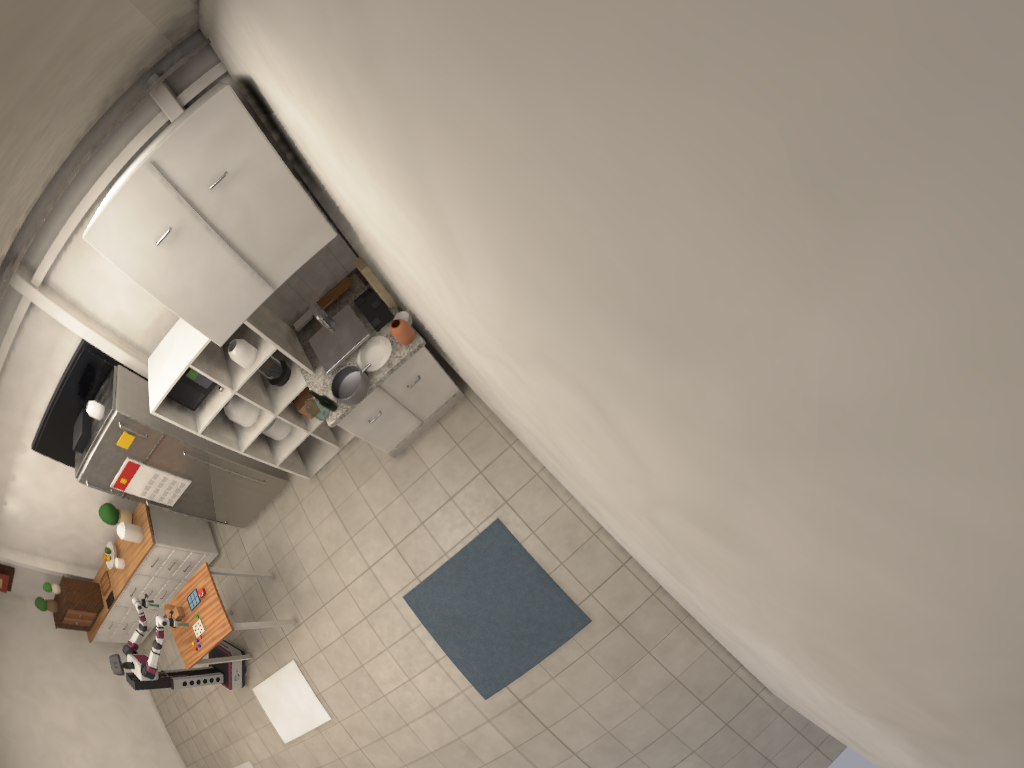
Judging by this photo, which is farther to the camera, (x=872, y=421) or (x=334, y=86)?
(x=334, y=86)

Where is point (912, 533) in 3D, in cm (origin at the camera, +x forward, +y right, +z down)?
(14.0, 25.5, 9.5)

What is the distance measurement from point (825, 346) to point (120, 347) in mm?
3310

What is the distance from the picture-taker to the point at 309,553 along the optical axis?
2.85 m

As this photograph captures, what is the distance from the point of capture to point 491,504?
9.005 ft

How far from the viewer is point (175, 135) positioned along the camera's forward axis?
2.601ft

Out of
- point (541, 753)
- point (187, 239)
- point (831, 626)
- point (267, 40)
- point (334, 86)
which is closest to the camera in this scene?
point (831, 626)

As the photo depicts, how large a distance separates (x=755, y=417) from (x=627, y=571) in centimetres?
252.0

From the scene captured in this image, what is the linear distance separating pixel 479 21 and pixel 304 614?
374.0 cm

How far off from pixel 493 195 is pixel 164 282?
160.7 cm

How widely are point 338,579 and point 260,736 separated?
219.6cm

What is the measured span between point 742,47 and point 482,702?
3.15 meters

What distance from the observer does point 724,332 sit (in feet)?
0.70

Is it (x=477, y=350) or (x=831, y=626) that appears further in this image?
(x=477, y=350)

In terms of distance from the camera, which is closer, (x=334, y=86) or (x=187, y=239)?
(x=334, y=86)

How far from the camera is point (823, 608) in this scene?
1.041ft

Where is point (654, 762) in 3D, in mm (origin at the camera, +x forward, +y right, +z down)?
(1667, 992, 2636)

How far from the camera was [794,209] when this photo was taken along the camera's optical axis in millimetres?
116

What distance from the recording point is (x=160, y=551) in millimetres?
2336

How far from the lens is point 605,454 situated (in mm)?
758

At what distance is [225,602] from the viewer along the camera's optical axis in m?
2.77

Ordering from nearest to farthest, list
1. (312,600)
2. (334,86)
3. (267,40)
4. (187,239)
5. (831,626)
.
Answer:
(831,626) → (334,86) → (267,40) → (187,239) → (312,600)

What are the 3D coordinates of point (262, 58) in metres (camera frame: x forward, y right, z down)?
(0.562, -0.598, -0.780)
